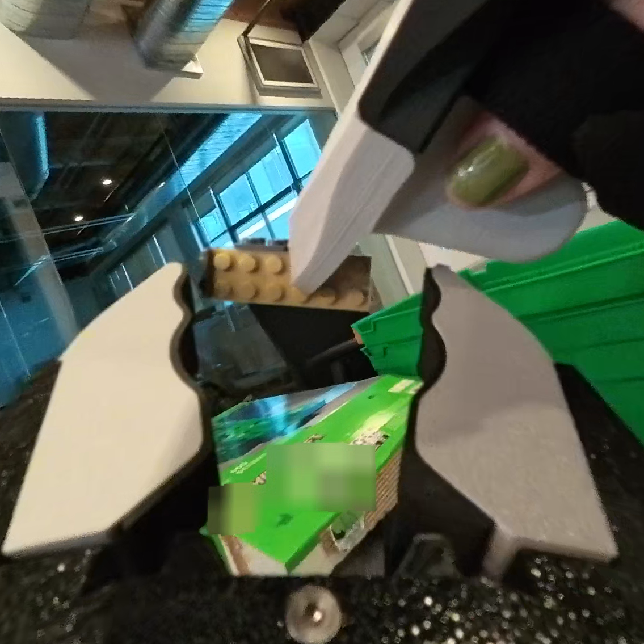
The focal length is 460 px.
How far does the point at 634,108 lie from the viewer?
7.3cm

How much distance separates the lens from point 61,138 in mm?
3857

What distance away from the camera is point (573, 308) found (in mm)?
296

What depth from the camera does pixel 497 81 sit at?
77 mm

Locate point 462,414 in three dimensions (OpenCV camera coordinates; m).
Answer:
(0.024, 0.015, 0.081)

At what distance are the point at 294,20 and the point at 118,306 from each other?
494.3 cm

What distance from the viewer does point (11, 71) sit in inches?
93.24

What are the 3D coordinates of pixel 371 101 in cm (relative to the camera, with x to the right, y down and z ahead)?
(0.9, -4.0, 8.0)

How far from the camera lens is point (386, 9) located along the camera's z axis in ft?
12.948

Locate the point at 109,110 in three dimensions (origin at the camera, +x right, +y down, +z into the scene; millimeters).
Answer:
(-1354, -1365, 2782)

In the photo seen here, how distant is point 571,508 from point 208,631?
0.051 m

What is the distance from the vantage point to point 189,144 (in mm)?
4574

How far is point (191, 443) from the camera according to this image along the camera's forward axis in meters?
0.074

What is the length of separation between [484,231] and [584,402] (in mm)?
41

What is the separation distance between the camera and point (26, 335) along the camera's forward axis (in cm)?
342.1
